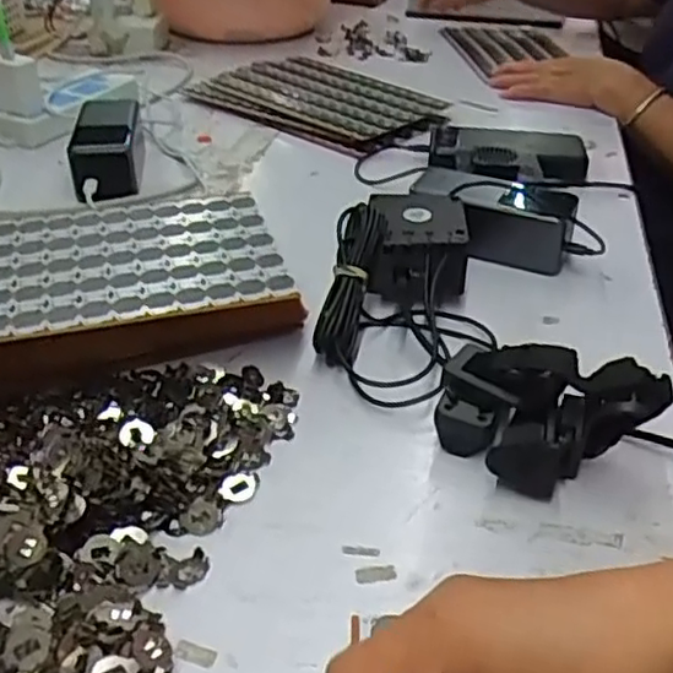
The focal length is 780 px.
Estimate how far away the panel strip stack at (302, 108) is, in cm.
92.9
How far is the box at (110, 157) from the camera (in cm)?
74.0
